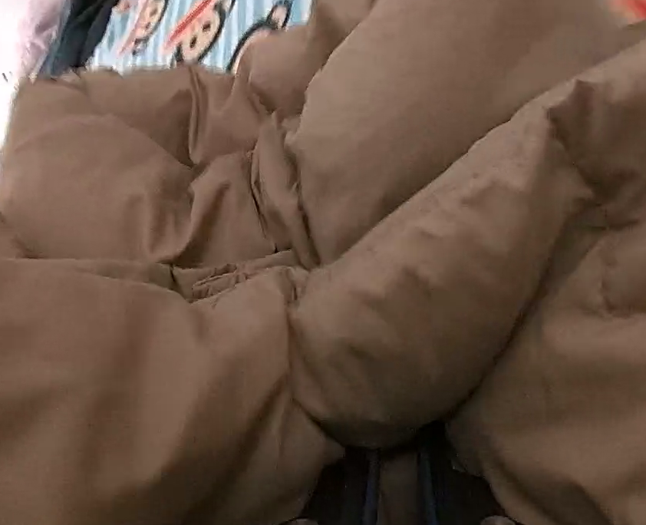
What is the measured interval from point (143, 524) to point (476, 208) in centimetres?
7.8

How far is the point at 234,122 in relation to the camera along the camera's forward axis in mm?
172

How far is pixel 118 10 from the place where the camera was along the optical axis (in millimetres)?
431

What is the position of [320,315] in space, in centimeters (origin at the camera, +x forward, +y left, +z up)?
(9.1, 0.1, -1.0)

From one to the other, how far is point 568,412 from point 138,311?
8.2 cm

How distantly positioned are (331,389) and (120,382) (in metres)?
0.040

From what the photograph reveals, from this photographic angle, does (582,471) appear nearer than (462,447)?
Yes

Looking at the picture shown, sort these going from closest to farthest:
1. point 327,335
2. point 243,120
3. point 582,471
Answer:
1. point 582,471
2. point 327,335
3. point 243,120

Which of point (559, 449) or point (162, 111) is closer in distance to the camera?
point (559, 449)

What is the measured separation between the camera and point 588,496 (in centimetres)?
6.6

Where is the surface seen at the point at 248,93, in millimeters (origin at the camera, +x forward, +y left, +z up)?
(177, 31, 67)

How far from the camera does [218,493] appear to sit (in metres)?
0.076

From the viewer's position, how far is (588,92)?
0.242 ft

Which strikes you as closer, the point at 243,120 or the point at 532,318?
the point at 532,318

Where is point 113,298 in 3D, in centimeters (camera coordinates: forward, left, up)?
(8.3, 4.0, -0.6)

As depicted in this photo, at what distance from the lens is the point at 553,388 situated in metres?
0.077

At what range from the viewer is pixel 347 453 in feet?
0.315

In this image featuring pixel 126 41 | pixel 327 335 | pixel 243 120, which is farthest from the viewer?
pixel 126 41

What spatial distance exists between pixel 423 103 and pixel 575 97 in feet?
0.115

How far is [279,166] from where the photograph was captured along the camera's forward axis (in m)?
0.146

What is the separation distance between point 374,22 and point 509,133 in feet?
0.184

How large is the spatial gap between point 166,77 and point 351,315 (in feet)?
0.510

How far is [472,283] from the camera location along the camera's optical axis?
0.262 feet
